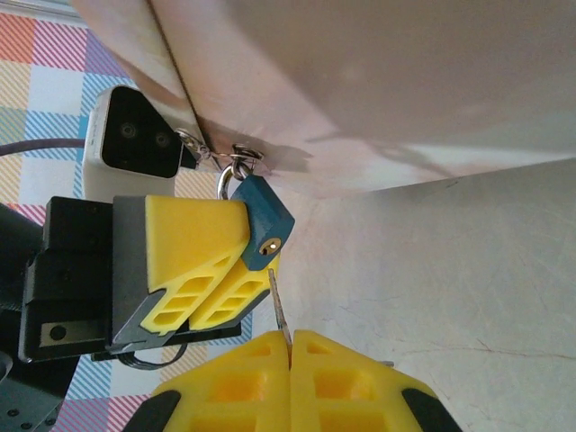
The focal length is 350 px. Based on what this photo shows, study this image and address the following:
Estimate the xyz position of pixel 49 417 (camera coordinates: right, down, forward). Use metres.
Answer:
(-0.150, 0.128, 0.224)

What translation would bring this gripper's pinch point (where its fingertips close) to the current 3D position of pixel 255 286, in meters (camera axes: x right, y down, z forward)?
(-0.013, -0.007, 0.050)

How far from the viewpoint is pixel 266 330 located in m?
0.55

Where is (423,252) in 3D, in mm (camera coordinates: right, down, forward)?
(79, 20, 200)

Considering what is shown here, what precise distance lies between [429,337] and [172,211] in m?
0.15

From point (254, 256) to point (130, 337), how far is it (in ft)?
0.20

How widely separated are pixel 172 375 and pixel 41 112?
552 millimetres

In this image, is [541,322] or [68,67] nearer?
[541,322]

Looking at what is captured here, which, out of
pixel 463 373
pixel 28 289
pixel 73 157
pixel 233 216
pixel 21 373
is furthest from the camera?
pixel 73 157

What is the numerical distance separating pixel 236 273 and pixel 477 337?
11.6cm

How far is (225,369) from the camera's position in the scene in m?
0.07

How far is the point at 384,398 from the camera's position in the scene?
61 mm

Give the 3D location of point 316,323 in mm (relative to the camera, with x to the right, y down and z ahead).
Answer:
(32, 105, 351)

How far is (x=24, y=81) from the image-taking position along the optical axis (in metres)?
0.65

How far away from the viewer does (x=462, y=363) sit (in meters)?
0.17

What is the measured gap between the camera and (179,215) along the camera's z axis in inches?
4.66

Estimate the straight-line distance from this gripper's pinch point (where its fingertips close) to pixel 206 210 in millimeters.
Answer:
53

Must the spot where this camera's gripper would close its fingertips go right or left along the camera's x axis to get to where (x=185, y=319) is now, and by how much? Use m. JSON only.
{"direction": "left", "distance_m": 0.040}

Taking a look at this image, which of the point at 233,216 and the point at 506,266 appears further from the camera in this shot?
the point at 506,266

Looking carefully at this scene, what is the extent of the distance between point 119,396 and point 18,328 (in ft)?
1.72

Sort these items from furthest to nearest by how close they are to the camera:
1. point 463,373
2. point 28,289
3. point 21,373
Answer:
point 21,373
point 463,373
point 28,289

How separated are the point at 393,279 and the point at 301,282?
183 mm

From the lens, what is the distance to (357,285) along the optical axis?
0.894 feet

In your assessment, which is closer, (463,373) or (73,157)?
(463,373)

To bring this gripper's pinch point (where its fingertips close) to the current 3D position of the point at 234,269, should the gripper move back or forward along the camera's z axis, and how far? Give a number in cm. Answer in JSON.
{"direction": "forward", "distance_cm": 3.6}

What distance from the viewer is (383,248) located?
0.24 meters

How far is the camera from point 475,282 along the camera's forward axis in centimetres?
16.4
